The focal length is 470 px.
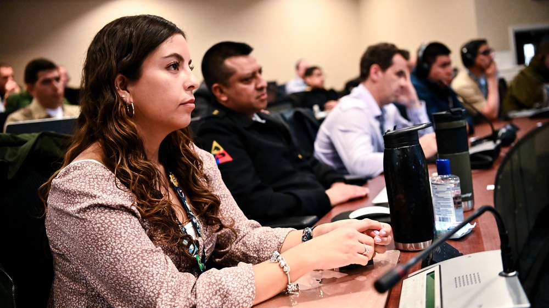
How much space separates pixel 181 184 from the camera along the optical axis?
1.25 metres

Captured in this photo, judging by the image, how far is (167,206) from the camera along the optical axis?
106 centimetres

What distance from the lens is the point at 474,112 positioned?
380cm

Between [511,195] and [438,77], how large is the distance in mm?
2200

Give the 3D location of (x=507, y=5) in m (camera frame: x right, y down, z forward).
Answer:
(1.90, -1.22, 3.87)

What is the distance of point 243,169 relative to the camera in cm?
184

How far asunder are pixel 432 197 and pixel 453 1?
5980mm

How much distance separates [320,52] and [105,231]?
9104 millimetres

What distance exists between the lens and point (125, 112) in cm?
109

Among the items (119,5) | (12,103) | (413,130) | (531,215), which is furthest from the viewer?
(119,5)

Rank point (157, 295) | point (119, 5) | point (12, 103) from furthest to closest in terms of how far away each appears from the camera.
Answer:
point (119, 5), point (12, 103), point (157, 295)

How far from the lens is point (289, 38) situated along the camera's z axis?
30.7ft

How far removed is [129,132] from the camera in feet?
3.49

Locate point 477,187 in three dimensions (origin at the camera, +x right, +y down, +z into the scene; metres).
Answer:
(0.68, 0.11, 1.58)

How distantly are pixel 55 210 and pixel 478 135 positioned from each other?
2676 millimetres

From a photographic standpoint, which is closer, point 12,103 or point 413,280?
point 413,280

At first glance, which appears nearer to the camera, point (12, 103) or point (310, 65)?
point (12, 103)

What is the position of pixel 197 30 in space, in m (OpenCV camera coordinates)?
(-1.40, -2.25, 8.59)

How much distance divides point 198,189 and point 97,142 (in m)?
0.28

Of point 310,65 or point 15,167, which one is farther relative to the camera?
point 310,65

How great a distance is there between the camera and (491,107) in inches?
162

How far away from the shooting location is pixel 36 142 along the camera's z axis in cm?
122

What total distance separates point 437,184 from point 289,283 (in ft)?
1.54
